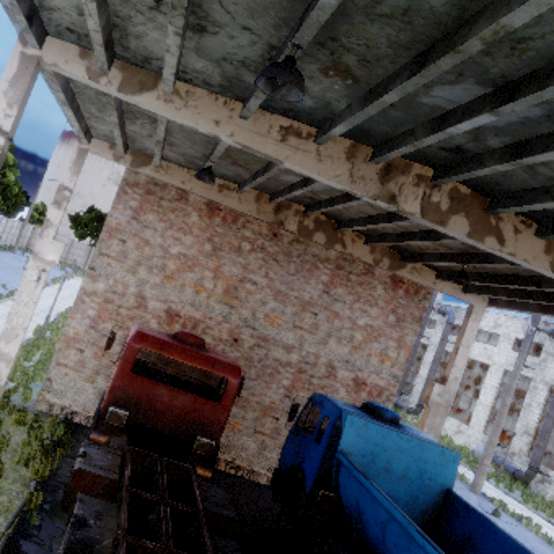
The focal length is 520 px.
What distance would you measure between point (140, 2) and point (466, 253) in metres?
10.2

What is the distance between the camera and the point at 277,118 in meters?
8.34

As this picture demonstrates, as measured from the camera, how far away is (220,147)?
408 inches

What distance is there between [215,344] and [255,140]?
9033 millimetres

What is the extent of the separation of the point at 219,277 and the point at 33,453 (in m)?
7.18

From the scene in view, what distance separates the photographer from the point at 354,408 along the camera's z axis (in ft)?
42.5

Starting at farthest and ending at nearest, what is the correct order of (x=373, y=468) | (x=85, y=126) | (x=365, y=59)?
1. (x=85, y=126)
2. (x=373, y=468)
3. (x=365, y=59)

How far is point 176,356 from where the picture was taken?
39.3 ft

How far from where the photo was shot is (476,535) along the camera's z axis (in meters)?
10.9

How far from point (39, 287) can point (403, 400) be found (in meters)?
44.8

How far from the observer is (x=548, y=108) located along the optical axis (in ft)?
20.0

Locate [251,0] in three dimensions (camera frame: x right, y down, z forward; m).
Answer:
(-0.28, -2.82, 5.23)

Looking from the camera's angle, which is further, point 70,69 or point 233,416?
point 233,416

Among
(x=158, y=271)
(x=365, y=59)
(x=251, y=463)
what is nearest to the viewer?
(x=365, y=59)

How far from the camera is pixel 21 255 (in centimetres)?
6009

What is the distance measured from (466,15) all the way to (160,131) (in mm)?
6939

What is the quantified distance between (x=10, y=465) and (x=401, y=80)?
1095cm

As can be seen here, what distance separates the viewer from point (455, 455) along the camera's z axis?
12313 mm

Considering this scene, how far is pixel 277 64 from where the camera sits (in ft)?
16.9

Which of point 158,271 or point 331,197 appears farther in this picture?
point 158,271

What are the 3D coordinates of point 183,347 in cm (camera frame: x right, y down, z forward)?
(-225, 165, 1210)

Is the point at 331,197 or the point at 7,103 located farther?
the point at 331,197

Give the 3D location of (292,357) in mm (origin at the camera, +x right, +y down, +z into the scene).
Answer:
(383, 2512, 16713)
